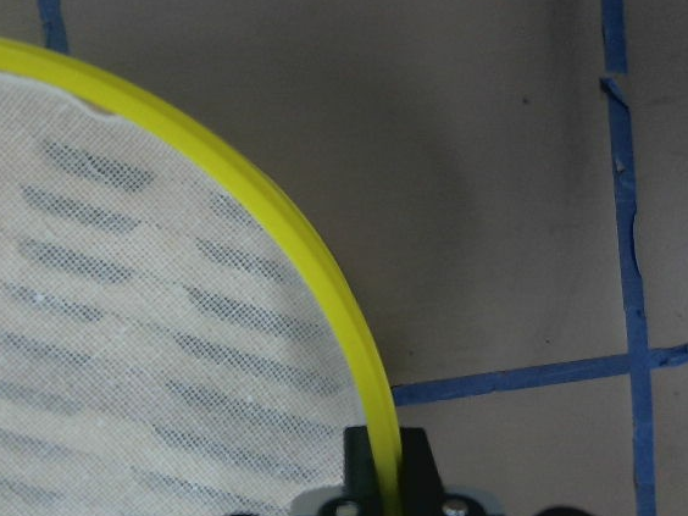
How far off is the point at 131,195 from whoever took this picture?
15.5 cm
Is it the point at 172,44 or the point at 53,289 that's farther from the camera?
the point at 172,44
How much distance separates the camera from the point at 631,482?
27.5 cm
